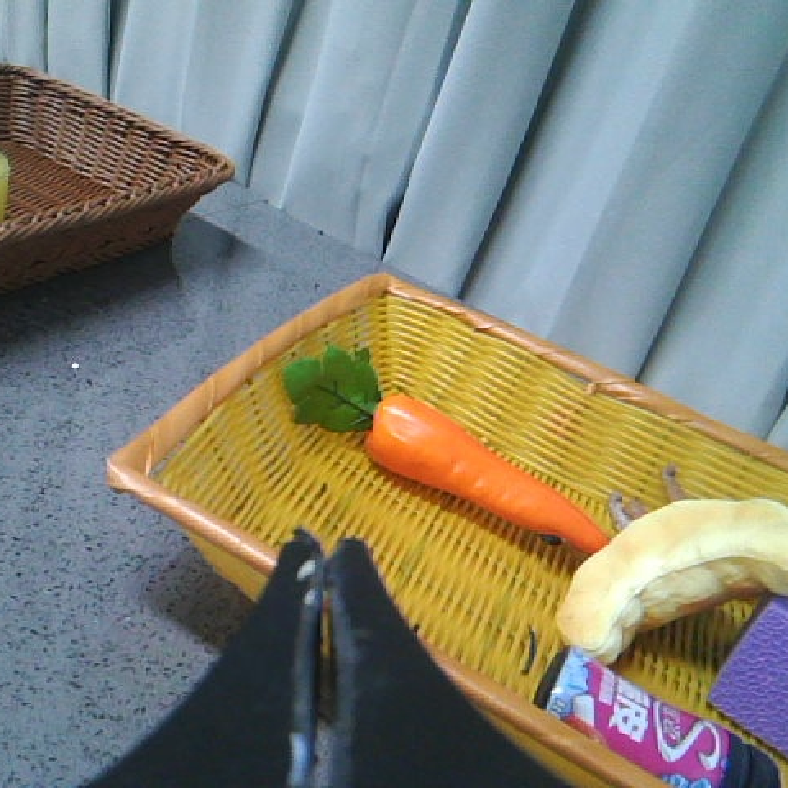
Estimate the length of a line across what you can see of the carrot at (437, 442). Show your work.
True size: about 18.0 cm
Opposite edges: (291, 363), (602, 532)
Apparent size = sqrt((602 - 291)^2 + (532 - 363)^2) = 354 px
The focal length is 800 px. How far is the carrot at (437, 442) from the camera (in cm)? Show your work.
Distance = focal length * true size / apparent size = 800 * 18.0 / 354 = 40.7 cm
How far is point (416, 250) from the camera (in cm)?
70.8
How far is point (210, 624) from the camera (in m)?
0.33
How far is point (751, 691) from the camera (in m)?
0.35
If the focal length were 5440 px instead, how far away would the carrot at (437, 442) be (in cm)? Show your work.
Distance = focal length * true size / apparent size = 5440 * 18.0 / 354 = 276.6 cm
